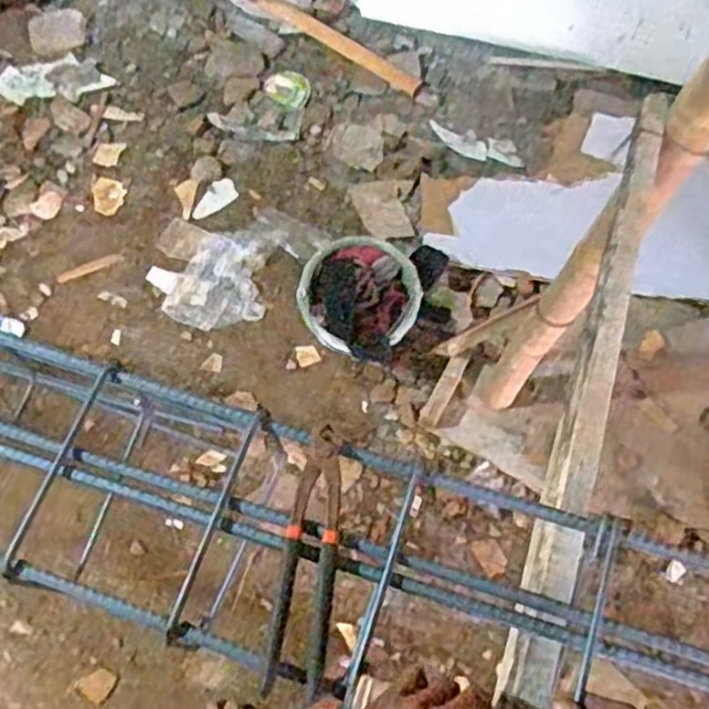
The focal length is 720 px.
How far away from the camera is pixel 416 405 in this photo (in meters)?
1.501

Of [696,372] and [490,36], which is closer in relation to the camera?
[696,372]

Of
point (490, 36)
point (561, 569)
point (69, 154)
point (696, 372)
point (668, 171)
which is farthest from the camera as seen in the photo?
point (490, 36)

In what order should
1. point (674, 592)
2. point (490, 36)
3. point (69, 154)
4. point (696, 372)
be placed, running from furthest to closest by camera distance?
point (490, 36) → point (69, 154) → point (696, 372) → point (674, 592)

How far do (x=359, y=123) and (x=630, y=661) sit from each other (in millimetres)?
1346

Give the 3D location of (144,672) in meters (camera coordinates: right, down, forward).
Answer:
(-0.363, 0.551, 1.253)

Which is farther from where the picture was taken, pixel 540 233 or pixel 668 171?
pixel 540 233

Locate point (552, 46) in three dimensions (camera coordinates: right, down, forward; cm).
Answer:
(52.6, -81.9, 192.3)

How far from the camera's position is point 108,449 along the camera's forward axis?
4.817 ft

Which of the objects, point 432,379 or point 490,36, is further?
point 490,36

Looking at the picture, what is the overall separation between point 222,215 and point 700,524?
121.5 centimetres

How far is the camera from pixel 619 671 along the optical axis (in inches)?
48.01

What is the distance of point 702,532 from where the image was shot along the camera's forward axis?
4.540 ft

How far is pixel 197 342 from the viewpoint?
5.149 feet

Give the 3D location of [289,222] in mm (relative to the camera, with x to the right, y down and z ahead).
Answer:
(-153, -309, 1691)

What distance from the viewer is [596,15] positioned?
1850mm

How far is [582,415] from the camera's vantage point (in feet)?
2.110

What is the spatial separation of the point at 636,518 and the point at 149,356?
103.4 cm

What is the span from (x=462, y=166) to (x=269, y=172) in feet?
1.570

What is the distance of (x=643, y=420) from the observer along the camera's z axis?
59.20 inches

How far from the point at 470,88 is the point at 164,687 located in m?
1.550

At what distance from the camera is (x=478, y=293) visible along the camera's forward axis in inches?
63.52

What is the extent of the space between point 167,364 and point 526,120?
1.082 metres
